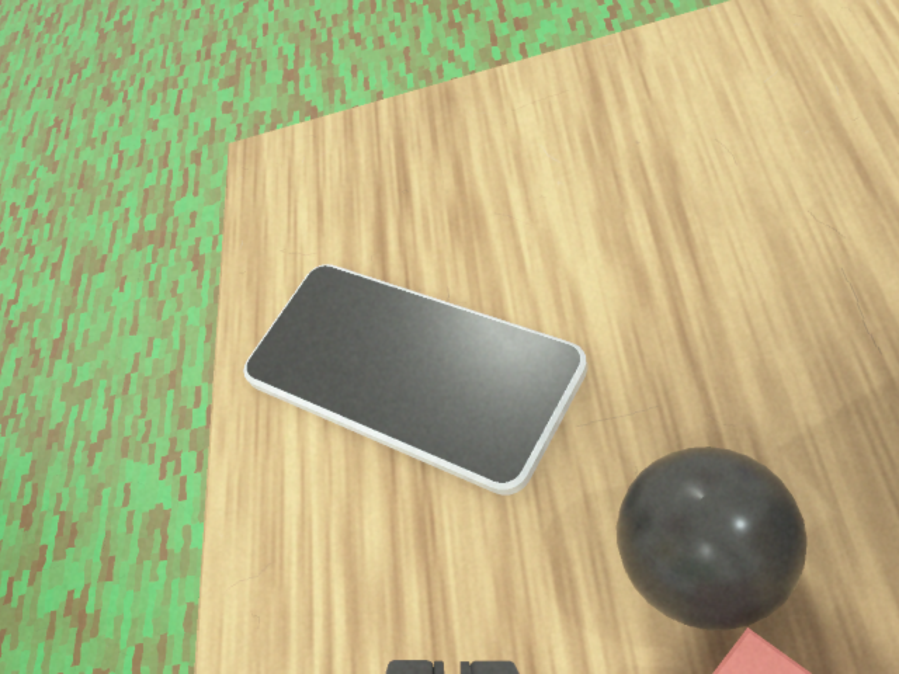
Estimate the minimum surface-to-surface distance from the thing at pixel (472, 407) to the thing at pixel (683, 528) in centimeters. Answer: 4.6 cm.
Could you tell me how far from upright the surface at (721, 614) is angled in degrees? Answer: 16 deg.
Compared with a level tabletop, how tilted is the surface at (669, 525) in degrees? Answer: 25 deg.
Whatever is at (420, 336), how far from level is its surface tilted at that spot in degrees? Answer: 0 deg.
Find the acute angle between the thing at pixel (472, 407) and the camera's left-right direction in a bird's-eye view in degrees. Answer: 30 deg.
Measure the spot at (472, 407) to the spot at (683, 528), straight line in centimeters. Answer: 11.5 cm.
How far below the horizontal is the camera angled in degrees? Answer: 54 deg.
